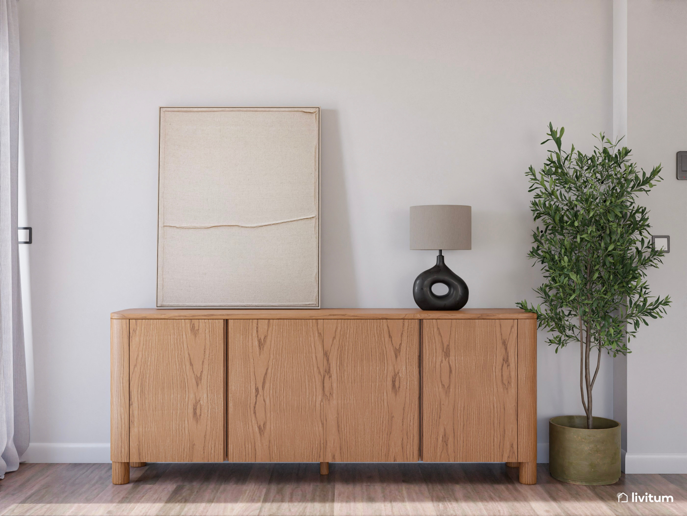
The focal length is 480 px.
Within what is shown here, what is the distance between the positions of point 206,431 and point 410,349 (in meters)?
1.09

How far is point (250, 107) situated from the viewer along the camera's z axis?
2.74 meters

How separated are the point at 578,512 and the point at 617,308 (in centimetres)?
103

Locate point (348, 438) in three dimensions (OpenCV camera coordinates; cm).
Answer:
(2, 89, 239)

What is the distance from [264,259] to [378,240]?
655 mm

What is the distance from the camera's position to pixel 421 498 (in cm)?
231

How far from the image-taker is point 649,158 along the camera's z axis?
8.73ft

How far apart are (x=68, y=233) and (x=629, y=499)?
10.7 feet

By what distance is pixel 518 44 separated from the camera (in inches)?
110

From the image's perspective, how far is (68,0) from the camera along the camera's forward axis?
110 inches

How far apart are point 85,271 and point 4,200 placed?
54 cm

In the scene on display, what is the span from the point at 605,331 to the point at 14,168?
10.6ft

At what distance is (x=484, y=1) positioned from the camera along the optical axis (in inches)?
110

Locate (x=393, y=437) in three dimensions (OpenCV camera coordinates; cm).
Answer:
(25, 89, 240)

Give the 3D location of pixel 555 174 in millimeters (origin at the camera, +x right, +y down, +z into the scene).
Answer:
(1096, -431, 2504)

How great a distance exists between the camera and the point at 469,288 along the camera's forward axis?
2.80 meters

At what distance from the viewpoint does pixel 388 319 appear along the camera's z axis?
7.91 ft

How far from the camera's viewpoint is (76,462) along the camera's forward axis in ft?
9.07
